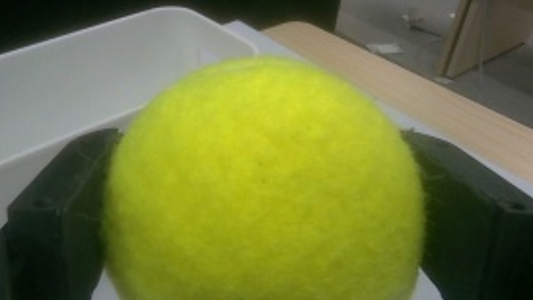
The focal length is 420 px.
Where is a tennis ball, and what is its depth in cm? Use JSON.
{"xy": [265, 213], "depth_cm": 6.0}
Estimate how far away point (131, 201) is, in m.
0.067
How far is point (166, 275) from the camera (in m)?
0.064
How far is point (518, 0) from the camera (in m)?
1.374
